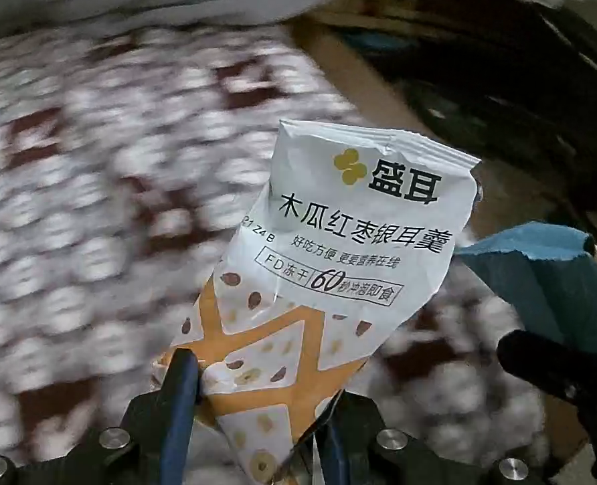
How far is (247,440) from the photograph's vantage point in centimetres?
9.5

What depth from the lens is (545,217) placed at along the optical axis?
106.5 centimetres

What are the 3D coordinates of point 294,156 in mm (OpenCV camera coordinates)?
(-1, -24, 112)

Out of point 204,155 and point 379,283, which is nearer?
point 379,283

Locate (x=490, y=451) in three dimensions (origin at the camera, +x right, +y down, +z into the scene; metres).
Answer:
(0.108, 0.111, 0.187)

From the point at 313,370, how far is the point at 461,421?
133 mm

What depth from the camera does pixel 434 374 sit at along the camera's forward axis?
199mm

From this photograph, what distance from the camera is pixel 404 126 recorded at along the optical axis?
0.334m

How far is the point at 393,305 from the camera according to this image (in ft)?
0.338

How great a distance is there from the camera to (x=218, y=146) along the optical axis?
10.55 inches

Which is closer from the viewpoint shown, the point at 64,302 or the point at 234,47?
the point at 64,302

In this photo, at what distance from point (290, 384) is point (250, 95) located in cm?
24.9

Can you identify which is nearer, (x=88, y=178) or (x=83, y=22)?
(x=88, y=178)

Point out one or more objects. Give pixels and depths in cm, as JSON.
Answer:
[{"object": "white wrapper", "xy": [345, 270], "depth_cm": 10.7}]

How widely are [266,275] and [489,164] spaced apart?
1.203 m

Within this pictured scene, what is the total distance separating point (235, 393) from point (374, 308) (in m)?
0.041

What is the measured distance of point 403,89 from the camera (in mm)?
1247

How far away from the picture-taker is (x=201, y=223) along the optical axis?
0.740 ft
